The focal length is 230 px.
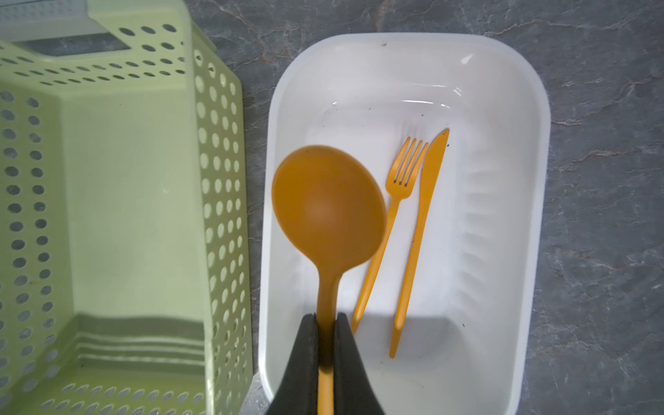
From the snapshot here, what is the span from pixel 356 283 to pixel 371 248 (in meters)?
0.14

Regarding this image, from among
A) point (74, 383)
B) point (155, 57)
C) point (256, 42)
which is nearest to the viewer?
point (155, 57)

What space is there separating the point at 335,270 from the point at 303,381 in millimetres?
32

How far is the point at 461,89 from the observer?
0.550 feet

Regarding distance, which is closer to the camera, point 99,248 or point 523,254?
point 523,254

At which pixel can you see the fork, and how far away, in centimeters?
(398, 190), 19.9 centimeters

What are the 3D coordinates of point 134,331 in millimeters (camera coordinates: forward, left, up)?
(235, 194, -126)

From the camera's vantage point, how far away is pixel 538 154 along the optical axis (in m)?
0.13

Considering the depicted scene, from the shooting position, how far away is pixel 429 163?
196mm

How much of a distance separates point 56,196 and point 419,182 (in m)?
0.34

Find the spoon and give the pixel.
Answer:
[327, 212]

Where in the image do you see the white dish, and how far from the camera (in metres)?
[359, 65], 0.154 metres

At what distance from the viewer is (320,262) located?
0.08m

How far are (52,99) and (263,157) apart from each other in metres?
0.21

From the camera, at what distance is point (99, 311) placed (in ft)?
0.78

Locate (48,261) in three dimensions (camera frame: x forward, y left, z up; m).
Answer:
(0.221, 0.264, -0.056)

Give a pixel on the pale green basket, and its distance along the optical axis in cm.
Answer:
(125, 180), 22.6 cm

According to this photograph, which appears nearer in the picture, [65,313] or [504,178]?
[504,178]

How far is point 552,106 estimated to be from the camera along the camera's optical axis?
189 mm

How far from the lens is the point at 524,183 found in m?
0.14

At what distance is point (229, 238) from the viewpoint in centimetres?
17.5
